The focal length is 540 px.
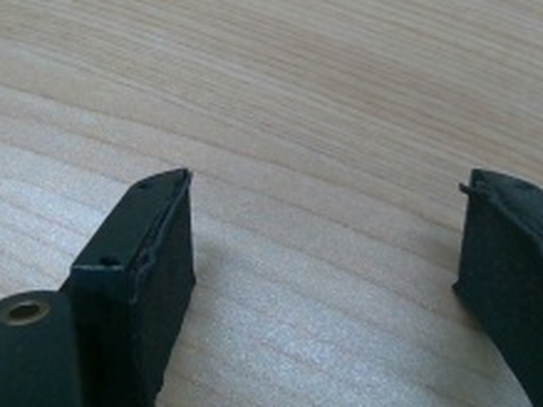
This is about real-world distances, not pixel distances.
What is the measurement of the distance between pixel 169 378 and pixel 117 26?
0.092 meters

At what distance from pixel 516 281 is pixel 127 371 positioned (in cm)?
5.5

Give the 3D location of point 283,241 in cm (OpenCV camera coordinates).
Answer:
(0.3, 0.8, 11.6)

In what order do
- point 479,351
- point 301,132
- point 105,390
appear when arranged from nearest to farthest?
point 105,390 → point 479,351 → point 301,132

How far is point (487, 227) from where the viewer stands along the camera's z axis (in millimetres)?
85

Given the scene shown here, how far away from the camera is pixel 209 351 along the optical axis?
10.6 cm

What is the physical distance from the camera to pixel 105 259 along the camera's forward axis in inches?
2.71

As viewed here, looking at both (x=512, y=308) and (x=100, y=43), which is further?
(x=100, y=43)

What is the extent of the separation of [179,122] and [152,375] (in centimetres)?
7.0

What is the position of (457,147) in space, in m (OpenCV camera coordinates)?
(0.044, -0.013, 0.125)

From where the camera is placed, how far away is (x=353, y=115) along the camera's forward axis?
129mm

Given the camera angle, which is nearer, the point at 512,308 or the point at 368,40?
the point at 512,308

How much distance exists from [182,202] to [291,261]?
36mm

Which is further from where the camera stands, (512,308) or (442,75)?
(442,75)

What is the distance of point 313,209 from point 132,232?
0.171 feet

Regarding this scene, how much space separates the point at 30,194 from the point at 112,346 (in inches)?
2.53

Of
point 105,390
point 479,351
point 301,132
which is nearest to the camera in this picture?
point 105,390

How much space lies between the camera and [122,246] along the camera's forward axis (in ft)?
0.234

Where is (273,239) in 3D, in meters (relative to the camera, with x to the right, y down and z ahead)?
(0.001, 0.008, 0.116)

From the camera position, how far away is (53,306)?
0.068 metres

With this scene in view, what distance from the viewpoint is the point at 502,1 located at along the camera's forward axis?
145mm

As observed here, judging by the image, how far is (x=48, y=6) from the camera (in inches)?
5.78

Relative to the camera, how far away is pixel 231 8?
0.476 ft
